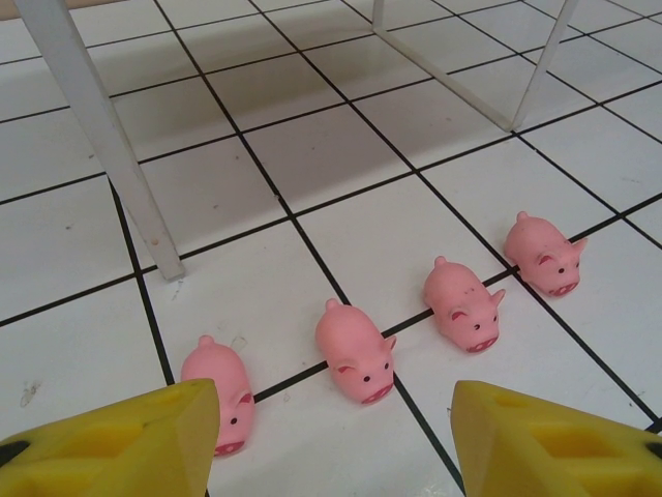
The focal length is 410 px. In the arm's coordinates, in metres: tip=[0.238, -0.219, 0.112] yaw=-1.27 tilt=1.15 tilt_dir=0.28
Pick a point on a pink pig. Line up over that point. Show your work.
Pink pig: at (355, 349)
Spot straight below the gripper: (323, 486)
Error right in the image ~ 0.014 m
Error up in the image ~ 0.051 m
Image right, in the arm's axes = (cos(yaw), sin(yaw)) = (cos(-1.27), sin(-1.27)) = (0.296, -0.955)
Image up, in the arm's axes = (-sin(yaw), cos(yaw)) = (0.955, 0.296)
Move = error right * image right + error up * image up = 0.014 * (0.296, -0.955) + 0.051 * (0.955, 0.296) = (0.053, 0.002) m
New position = tip + move = (0.238, -0.219) + (0.053, 0.002) = (0.291, -0.217) m
Distance to move = sqrt(0.053**2 + 0.002**2) = 0.053 m
Lined up already (within 0.02 m)? 0.053 >= 0.02, so no
